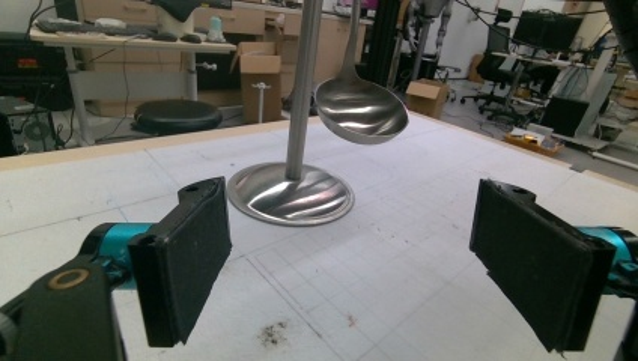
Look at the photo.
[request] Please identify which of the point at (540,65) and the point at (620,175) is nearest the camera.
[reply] the point at (620,175)
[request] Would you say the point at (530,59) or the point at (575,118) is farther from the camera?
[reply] the point at (530,59)
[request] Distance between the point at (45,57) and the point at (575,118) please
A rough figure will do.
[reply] 4.2 m
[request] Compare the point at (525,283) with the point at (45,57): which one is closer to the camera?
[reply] the point at (525,283)
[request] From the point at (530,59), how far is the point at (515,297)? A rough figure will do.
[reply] 4.3 m
